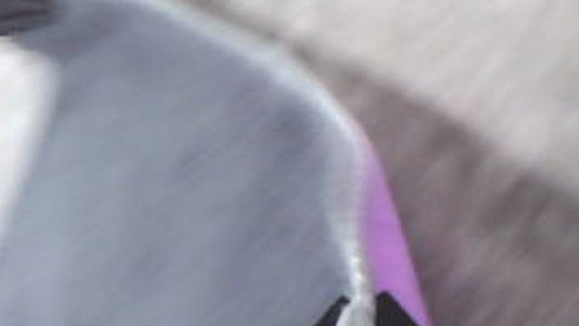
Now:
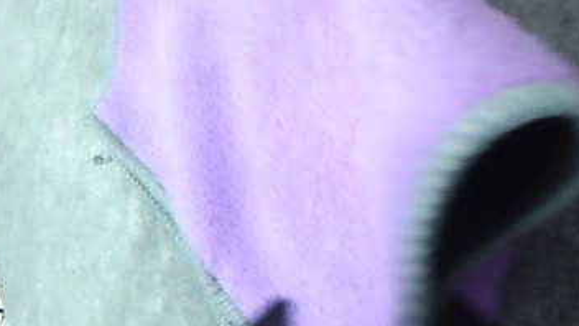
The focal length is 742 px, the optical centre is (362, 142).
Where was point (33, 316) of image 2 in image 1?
out of view
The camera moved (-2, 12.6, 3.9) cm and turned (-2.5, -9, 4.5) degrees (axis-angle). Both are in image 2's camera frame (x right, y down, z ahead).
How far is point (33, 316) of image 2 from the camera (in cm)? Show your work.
In image 1: out of view, so can't triangulate
Depth: about 39.0 cm
